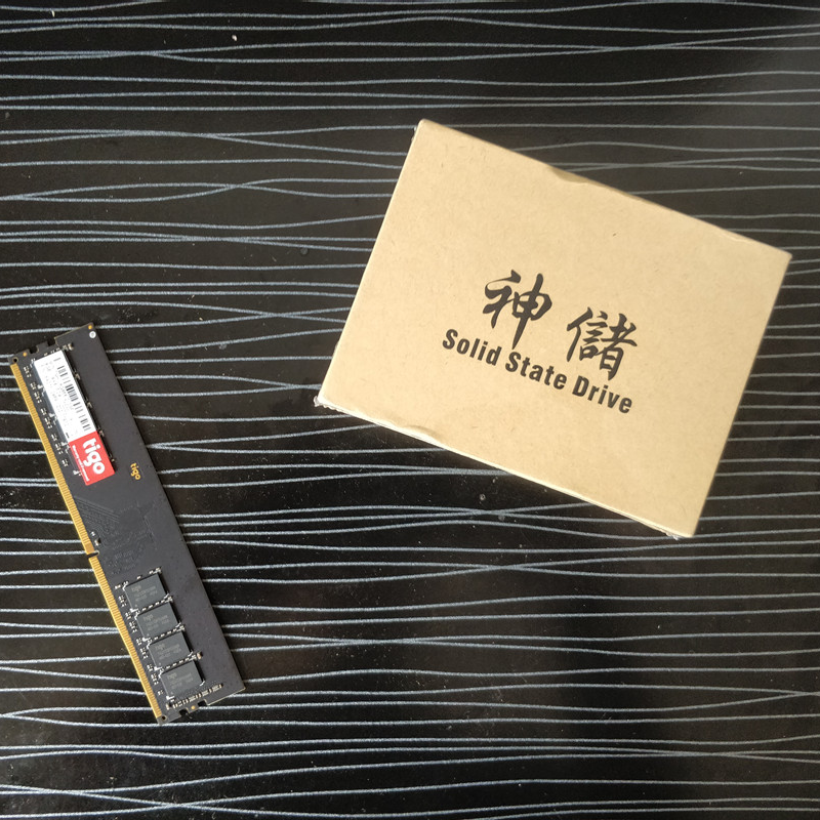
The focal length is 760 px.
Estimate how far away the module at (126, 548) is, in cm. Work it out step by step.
Edges: (49, 340), (200, 707)
Actual span: about 13.4 cm
Apparent span = sqrt((200 - 49)^2 + (707 - 340)^2) = 397 px
Depth = focal length * actual span / apparent span = 760 * 13.4 / 397 = 25.7 cm
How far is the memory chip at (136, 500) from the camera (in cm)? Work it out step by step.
Edges: (50, 340), (201, 706)
Actual span: about 13.3 cm
Apparent span = sqrt((201 - 50)^2 + (706 - 340)^2) = 396 px
Depth = focal length * actual span / apparent span = 760 * 13.3 / 396 = 25.5 cm
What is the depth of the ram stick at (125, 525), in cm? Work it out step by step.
Edges: (50, 340), (200, 706)
Actual span: about 13.3 cm
Apparent span = sqrt((200 - 50)^2 + (706 - 340)^2) = 396 px
Depth = focal length * actual span / apparent span = 760 * 13.3 / 396 = 25.5 cm
